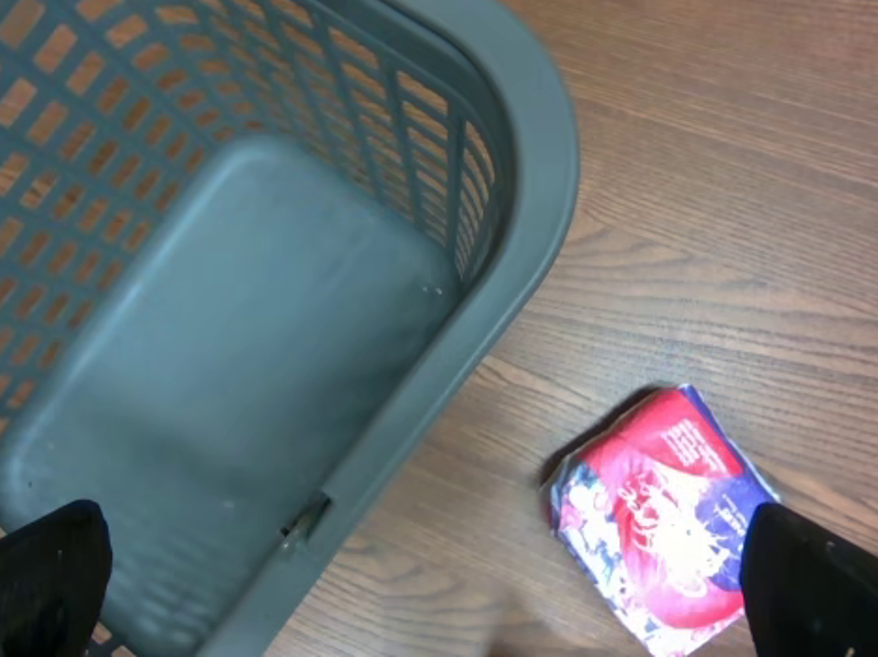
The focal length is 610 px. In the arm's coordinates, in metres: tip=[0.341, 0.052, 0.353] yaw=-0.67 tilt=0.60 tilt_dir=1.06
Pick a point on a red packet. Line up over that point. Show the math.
Red packet: pixel (658, 491)
Where the gripper would land: (465, 432)
Error right in the image ≈ 0.119 m
Error up in the image ≈ -0.032 m
Image right, in the arm's axes = (cos(yaw), sin(yaw)) = (cos(-0.67), sin(-0.67)) = (0.784, -0.621)
Image up, in the arm's axes = (-sin(yaw), cos(yaw)) = (0.621, 0.784)
Move = error right * image right + error up * image up = 0.119 * (0.784, -0.621) + (-0.032) * (0.621, 0.784) = (0.073, -0.099) m
Goal = tip + move = (0.341, 0.052) + (0.073, -0.099) = (0.414, -0.047) m
Length of the move = sqrt(0.073^2 + (-0.099)^2) = 0.123 m
Lined up before the move (within 0.02 m)? 0.123 >= 0.02, so no
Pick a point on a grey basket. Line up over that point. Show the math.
Grey basket: pixel (145, 326)
Where the gripper would land: (465, 432)
Error right in the image ≈ -0.247 m
Error up in the image ≈ 0.077 m
Image right, in the arm's axes = (cos(yaw), sin(yaw)) = (cos(-0.67), sin(-0.67)) = (0.784, -0.621)
Image up, in the arm's axes = (-sin(yaw), cos(yaw)) = (0.621, 0.784)
Move = error right * image right + error up * image up = -0.247 * (0.784, -0.621) + 0.077 * (0.621, 0.784) = (-0.146, 0.214) m
Goal = tip + move = (0.341, 0.052) + (-0.146, 0.214) = (0.195, 0.266) m
Length of the move = sqrt((-0.146)^2 + 0.214^2) = 0.259 m
Lined up before the move (within 0.02 m)? 0.259 >= 0.02, so no
